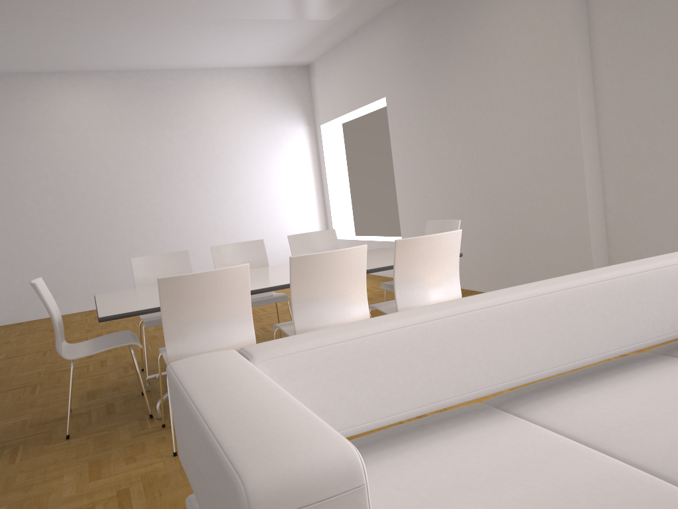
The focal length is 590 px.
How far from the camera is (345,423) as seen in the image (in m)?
1.50

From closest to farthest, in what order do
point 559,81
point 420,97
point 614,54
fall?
point 614,54
point 559,81
point 420,97

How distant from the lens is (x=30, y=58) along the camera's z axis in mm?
7694

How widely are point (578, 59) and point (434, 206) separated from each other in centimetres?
259

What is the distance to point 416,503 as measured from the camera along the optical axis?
51.0 inches

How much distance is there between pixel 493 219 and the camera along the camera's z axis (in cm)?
608

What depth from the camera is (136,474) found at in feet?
9.37

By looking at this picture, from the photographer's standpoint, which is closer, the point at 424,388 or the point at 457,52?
the point at 424,388

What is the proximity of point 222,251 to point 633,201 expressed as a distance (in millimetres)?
3430

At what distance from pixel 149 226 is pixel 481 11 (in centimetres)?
577

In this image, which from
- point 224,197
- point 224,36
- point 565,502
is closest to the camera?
point 565,502

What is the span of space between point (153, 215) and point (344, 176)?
3.22 m

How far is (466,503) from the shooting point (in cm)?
127

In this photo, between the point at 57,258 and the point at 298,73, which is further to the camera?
the point at 298,73

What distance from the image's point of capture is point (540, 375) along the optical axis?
1.75m

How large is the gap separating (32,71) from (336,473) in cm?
906

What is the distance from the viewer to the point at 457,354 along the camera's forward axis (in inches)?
64.8

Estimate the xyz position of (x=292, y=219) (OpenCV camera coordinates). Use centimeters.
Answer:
(-78, -38, 997)

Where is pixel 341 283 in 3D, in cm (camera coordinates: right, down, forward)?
(1, 24, 336)

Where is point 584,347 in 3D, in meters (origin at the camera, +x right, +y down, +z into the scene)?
(0.76, 0.33, 1.82)

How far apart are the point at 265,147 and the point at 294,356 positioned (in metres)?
8.55

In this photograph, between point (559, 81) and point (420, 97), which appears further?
point (420, 97)

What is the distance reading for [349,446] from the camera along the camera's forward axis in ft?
2.84
